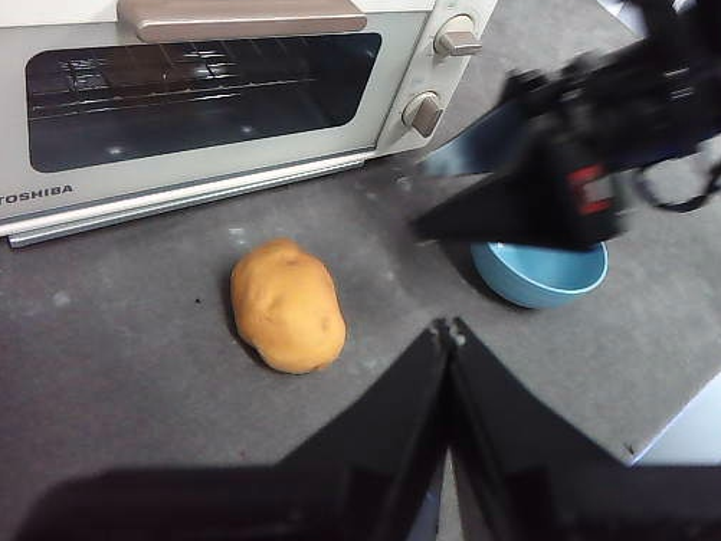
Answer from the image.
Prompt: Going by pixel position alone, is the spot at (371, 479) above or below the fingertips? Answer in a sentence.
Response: The spot at (371, 479) appears below the fingertips in the frame.

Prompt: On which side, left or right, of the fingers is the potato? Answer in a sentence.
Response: Relative to the end effector, the potato falls on the left.

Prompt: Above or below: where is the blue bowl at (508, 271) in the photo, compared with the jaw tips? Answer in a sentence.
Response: In the photo, the blue bowl at (508, 271) is above the jaw tips.

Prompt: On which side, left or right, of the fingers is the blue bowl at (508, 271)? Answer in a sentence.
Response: Relative to the end effector, the blue bowl falls on the right.

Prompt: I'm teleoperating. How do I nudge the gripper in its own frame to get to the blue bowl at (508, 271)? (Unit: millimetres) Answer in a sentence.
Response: The fingertips will meet the blue bowl at (508, 271) after a gripper-frame move of 46 mm right, 148 mm down and 344 mm forward.

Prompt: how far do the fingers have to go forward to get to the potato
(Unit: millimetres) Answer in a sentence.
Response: Projected onto the approach axis, the distance from the fingertips to the potato comes to 255 mm.

